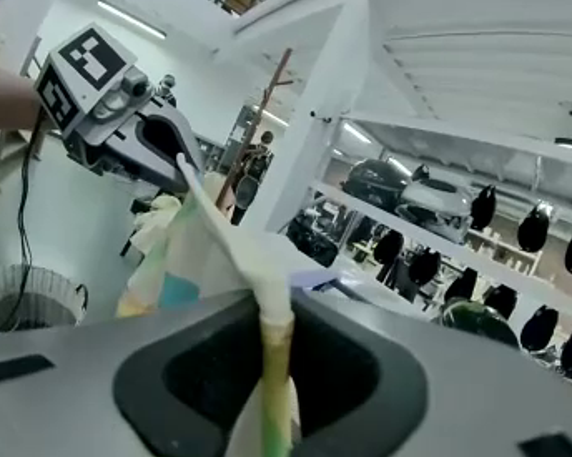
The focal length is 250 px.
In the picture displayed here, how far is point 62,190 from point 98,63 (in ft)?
9.58

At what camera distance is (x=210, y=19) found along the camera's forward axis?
2677 millimetres

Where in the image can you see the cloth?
(197, 238)

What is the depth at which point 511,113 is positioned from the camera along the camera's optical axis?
1908 mm

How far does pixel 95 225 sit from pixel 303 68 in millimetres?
3406

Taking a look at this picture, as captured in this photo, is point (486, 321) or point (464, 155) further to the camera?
point (464, 155)

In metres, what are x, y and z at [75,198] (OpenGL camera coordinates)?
(-2.163, 0.194, -2.153)

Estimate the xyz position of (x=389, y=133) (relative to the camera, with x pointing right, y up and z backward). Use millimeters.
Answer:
(578, 499, -1252)

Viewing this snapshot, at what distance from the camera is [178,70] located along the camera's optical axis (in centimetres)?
372.4

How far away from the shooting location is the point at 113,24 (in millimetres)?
2767

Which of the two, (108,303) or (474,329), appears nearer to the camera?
(474,329)

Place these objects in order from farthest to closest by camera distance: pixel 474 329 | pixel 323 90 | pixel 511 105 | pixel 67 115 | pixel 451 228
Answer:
1. pixel 511 105
2. pixel 323 90
3. pixel 451 228
4. pixel 474 329
5. pixel 67 115

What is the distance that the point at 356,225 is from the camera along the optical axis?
71.94 inches

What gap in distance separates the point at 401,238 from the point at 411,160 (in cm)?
52.9

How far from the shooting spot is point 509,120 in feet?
6.65

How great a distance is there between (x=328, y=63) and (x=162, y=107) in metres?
1.39

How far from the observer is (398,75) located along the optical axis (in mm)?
2205

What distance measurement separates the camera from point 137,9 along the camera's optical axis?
2702 millimetres
